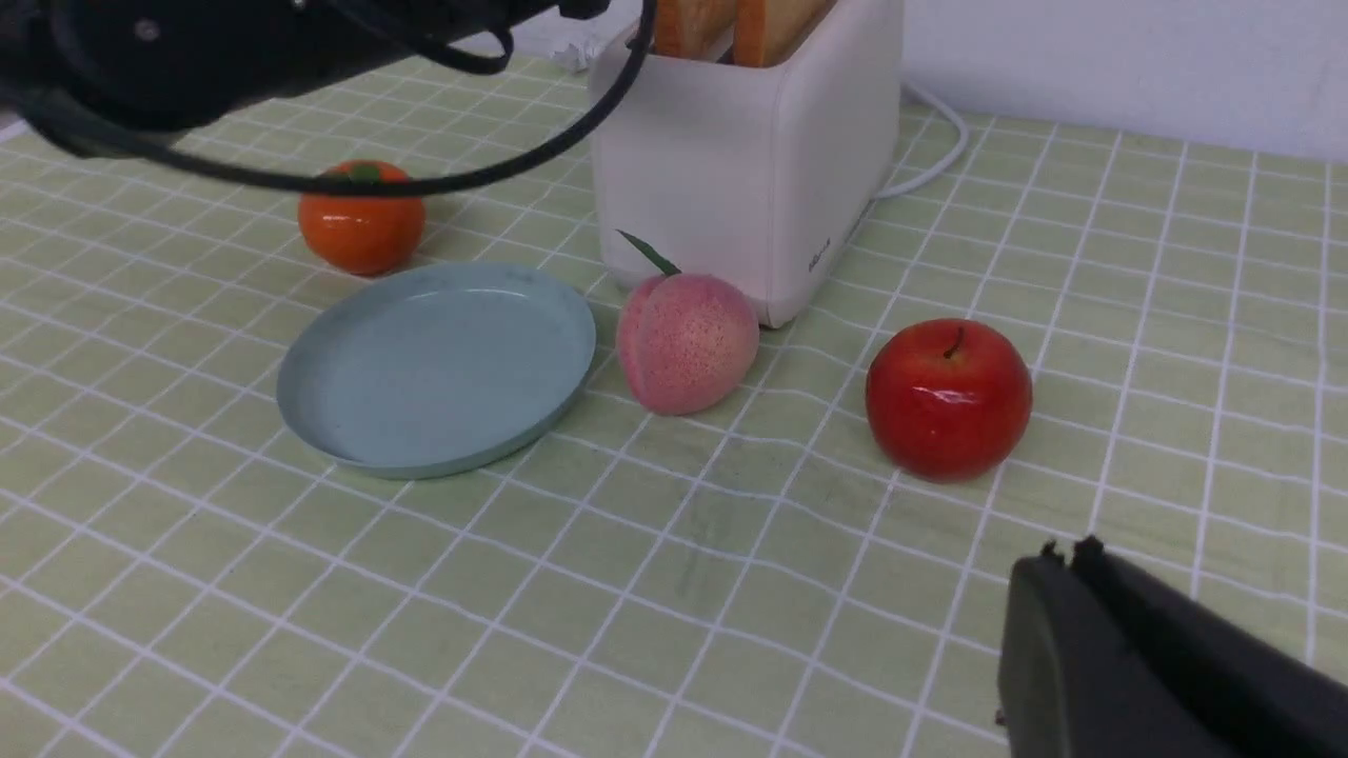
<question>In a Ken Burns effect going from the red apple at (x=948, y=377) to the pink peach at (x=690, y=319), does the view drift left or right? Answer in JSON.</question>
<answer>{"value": "left"}</answer>
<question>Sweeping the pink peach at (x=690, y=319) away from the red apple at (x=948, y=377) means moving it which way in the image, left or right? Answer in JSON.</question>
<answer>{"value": "left"}</answer>
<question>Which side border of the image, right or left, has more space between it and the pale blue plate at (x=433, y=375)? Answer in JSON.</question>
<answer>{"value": "right"}</answer>
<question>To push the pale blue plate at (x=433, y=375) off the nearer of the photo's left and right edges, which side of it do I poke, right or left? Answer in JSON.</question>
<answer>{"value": "right"}</answer>
